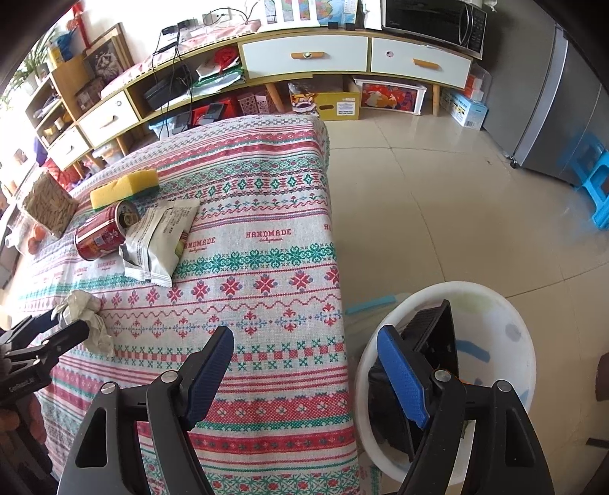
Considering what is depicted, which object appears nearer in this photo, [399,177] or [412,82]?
[399,177]

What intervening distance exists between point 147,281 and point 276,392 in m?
0.159

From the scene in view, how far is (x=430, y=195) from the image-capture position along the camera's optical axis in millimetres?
618

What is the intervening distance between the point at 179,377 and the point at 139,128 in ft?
4.916

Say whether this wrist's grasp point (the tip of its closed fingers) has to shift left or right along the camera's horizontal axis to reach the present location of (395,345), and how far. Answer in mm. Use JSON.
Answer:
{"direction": "right", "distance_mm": 37}

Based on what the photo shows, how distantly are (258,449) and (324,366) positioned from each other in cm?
8.0

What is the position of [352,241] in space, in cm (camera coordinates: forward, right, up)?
(56.7, 11.4, 6.6)

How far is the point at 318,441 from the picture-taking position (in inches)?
5.15

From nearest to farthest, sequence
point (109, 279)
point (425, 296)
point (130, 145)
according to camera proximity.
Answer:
point (425, 296)
point (109, 279)
point (130, 145)

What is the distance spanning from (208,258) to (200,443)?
157 millimetres

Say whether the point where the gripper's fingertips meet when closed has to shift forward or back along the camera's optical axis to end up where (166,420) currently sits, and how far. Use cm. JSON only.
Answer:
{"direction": "back", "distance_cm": 8.0}

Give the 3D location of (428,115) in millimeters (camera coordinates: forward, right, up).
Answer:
(854, 596, 743)

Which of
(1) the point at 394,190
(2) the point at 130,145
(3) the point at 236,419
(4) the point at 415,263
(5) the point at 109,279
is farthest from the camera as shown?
(2) the point at 130,145

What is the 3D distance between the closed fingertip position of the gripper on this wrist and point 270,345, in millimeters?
48

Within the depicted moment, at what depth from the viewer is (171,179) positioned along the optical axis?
25.5 cm

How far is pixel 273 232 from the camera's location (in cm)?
20.8

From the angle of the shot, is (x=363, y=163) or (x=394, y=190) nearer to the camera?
(x=394, y=190)

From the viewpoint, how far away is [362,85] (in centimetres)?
76.7

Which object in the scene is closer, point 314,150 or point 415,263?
point 314,150

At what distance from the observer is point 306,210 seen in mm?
219

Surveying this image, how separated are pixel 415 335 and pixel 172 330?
0.641 ft

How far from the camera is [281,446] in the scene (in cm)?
13.0

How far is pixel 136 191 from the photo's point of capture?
0.203 metres

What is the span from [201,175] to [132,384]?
0.240 metres

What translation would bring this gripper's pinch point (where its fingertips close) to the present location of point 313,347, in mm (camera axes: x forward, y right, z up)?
(33, 4, -21)

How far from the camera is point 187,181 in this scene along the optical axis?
0.248m

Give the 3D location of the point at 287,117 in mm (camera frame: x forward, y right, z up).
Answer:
(303, -29, 230)
